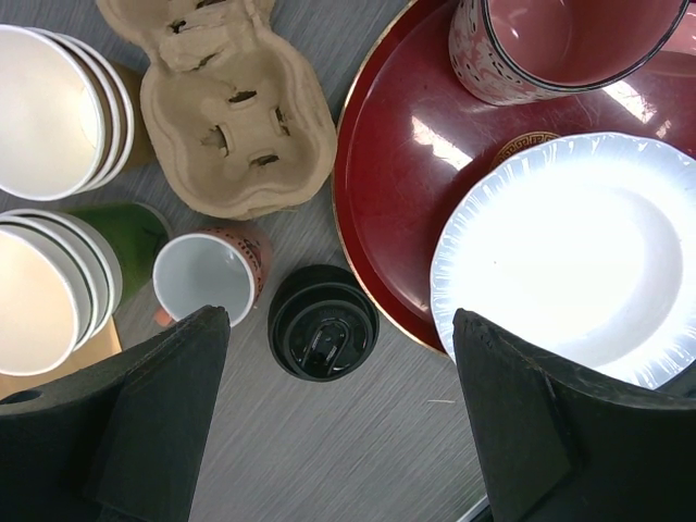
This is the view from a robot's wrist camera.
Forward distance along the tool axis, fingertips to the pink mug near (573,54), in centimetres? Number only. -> 20.0
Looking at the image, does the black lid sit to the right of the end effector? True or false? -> false
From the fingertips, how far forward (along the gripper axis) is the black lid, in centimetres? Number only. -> 9.1
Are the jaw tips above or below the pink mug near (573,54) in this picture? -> below
